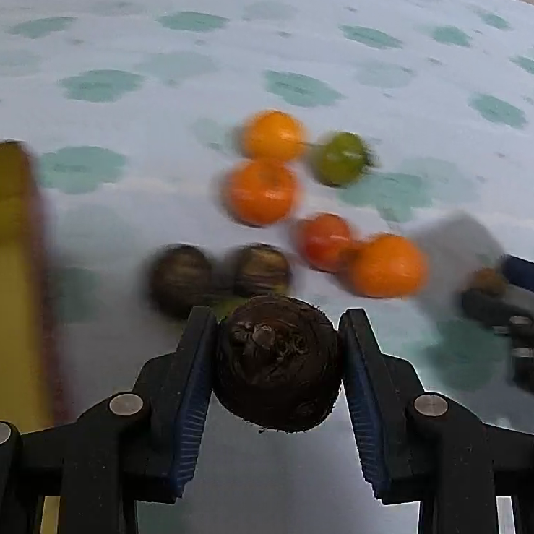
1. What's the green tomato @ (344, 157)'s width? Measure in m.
I'd put it at 0.038 m.
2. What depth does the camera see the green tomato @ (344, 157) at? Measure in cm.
Around 28.0 cm.
